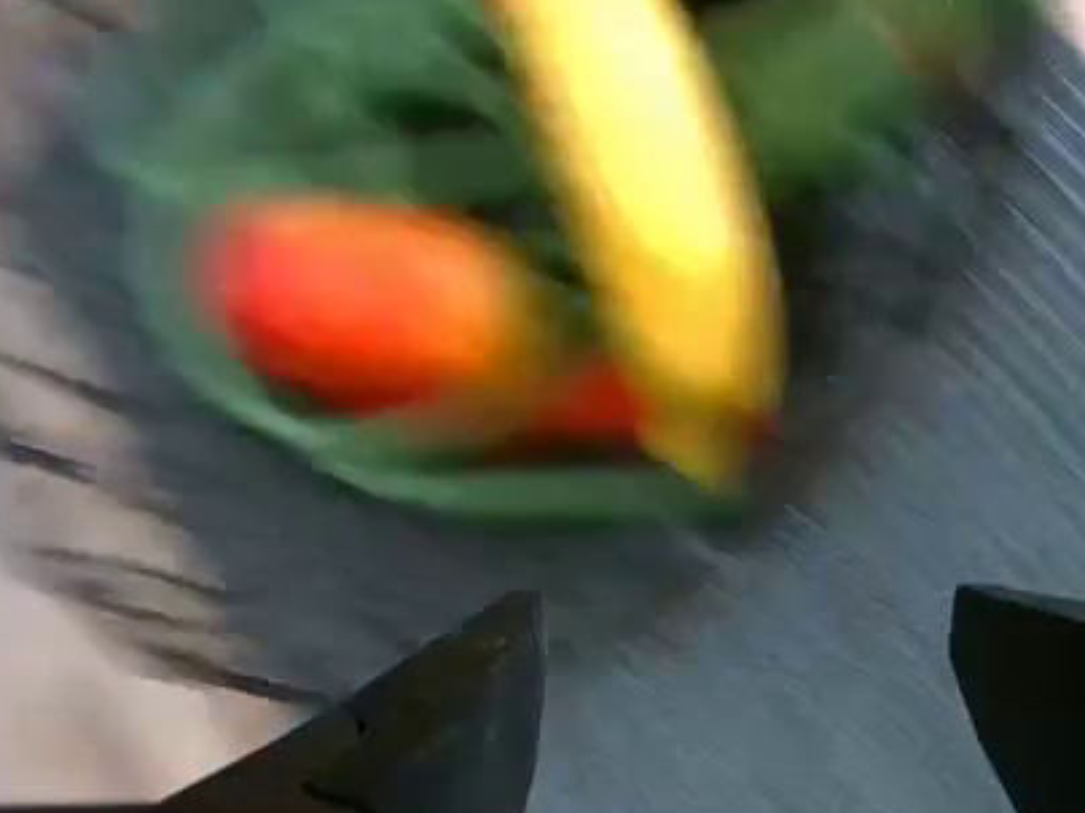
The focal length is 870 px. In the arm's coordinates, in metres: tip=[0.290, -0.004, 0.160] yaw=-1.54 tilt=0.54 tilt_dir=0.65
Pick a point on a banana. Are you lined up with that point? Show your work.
Banana: pixel (643, 205)
Where the gripper would land: (885, 569)
Offset right in the image: about -0.050 m
Offset up in the image: about 0.092 m
Image right, in the arm's axes = (cos(yaw), sin(yaw)) = (cos(-1.54), sin(-1.54)) = (0.031, -1.000)
Image up, in the arm's axes = (-sin(yaw), cos(yaw)) = (1.000, 0.031)
Move = offset right * image right + offset up * image up = -0.050 * (0.031, -1.000) + 0.092 * (1.000, 0.031) = (0.090, 0.053) m
Goal = tip + move = (0.290, -0.004) + (0.090, 0.053) = (0.380, 0.049) m
Distance to move = sqrt(0.090^2 + 0.053^2) = 0.104 m
Lined up (within 0.02 m)? 0.104 >= 0.02, so no
